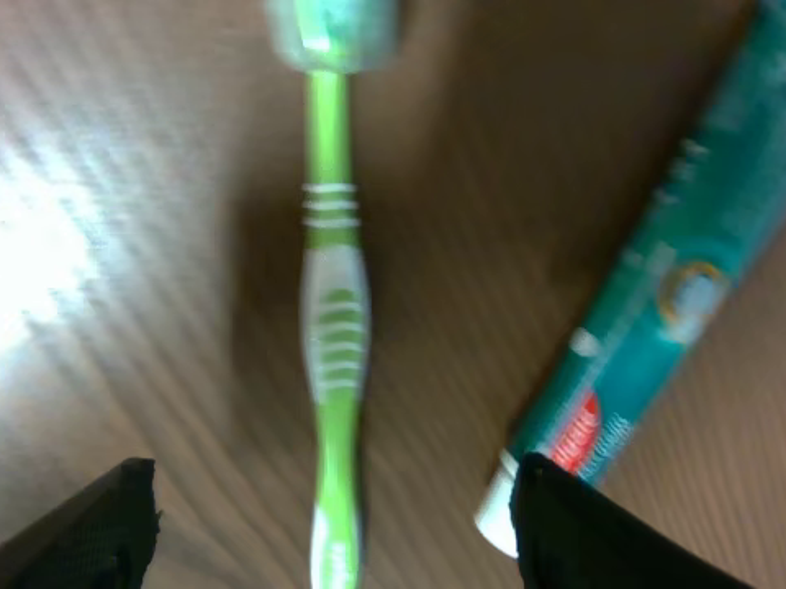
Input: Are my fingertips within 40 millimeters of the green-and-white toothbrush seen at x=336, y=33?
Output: no
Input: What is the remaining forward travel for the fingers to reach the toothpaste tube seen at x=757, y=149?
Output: 4.3 centimeters
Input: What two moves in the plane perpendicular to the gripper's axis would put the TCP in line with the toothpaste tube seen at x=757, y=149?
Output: 9.3 centimeters to the right / 5.1 centimeters up
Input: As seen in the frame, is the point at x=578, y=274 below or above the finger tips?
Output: above
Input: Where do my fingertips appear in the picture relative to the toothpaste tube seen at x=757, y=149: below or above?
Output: below
